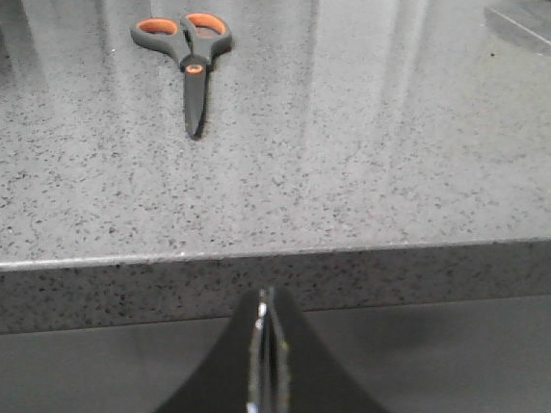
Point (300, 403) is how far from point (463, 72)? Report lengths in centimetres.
34.7

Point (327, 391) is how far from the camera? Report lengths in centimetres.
7.3

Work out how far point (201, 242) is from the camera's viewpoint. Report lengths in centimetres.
20.0

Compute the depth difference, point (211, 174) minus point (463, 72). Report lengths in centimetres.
-12.1

